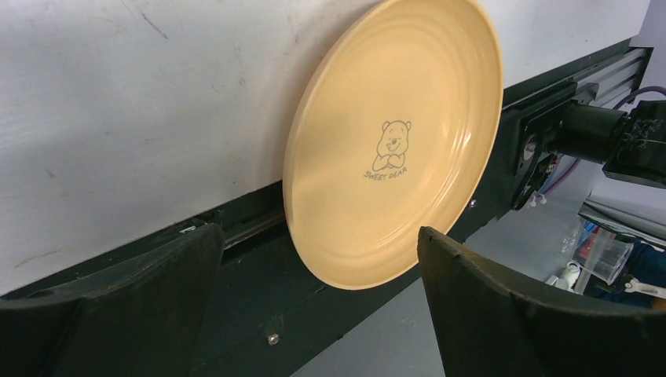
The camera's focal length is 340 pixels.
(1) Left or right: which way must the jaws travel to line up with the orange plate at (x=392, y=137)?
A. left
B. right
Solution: B. right
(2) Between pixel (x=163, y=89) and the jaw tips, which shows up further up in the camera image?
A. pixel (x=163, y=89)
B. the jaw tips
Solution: A. pixel (x=163, y=89)
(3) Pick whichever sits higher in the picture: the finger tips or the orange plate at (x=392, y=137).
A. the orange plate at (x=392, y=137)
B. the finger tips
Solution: A. the orange plate at (x=392, y=137)
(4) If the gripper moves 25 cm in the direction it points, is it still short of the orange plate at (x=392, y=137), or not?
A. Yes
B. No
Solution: B. No
